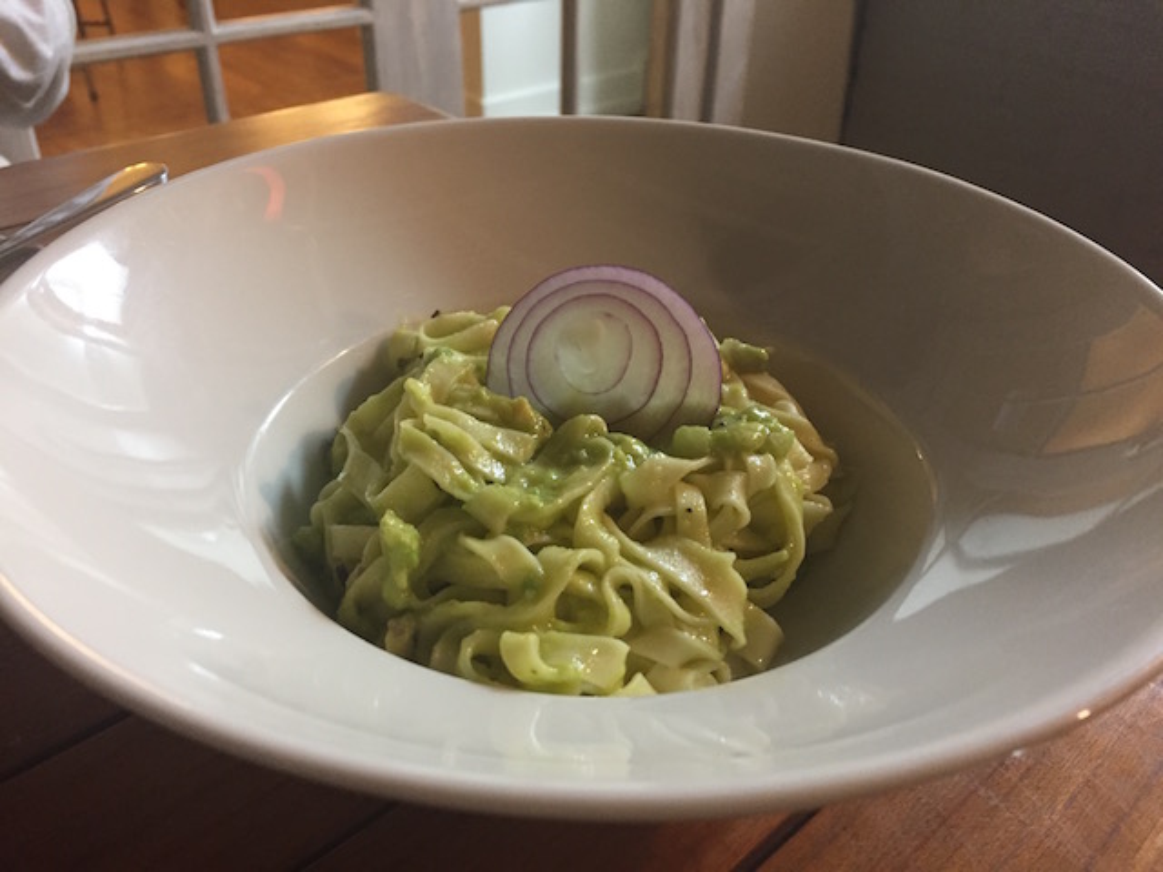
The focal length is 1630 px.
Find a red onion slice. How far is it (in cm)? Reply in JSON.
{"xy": [609, 351], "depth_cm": 40.3}
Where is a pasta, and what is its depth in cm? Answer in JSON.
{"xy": [566, 527], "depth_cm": 37.8}
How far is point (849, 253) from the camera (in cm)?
42.9
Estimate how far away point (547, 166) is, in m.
0.450
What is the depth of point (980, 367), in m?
0.391
